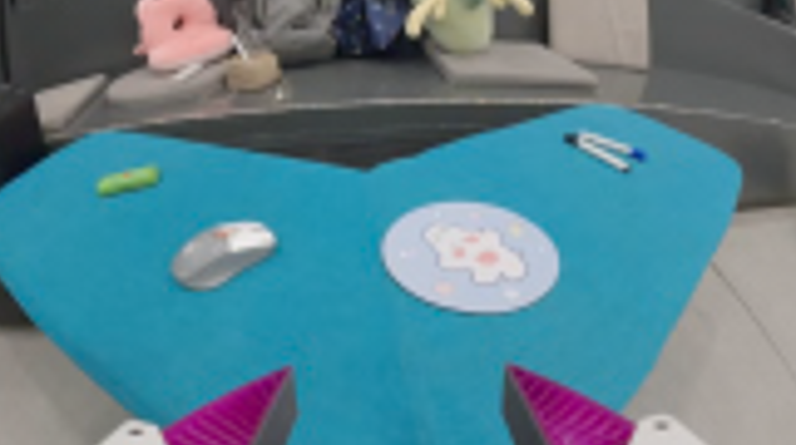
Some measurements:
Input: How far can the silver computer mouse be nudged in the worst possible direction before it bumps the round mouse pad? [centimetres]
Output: around 12cm
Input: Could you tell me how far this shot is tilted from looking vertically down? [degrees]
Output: around 56°
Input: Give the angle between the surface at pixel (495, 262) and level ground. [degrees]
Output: around 2°
